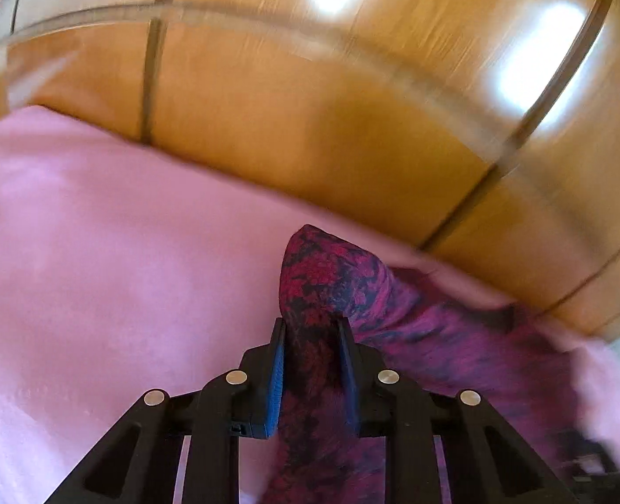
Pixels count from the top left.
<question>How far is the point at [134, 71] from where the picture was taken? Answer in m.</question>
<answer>Around 0.202 m.</answer>
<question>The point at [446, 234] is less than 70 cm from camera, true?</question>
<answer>Yes.</answer>
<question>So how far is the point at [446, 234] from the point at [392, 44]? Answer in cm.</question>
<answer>Around 24.2 cm.</answer>
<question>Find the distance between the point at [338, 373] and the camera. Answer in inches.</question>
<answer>Around 4.2 in.</answer>
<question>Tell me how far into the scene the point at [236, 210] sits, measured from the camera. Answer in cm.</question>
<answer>Around 23.3 cm.</answer>
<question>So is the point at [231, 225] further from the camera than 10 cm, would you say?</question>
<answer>Yes.</answer>
